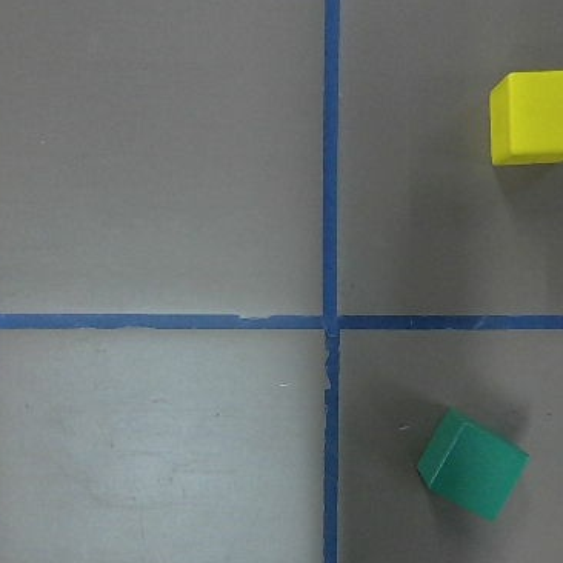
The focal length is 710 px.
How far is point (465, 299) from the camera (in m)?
0.49
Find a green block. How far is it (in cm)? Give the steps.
Pixel: (468, 466)
Edges: (430, 442), (512, 488)
Apparent size = √((512 - 430)² + (488 - 442)²) = 94 px
True size ≈ 6.0 cm
Distance = focal length × true size / apparent size = 710 × 6.0 / 94 = 45.3 cm
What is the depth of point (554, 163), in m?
0.49
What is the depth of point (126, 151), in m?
0.48
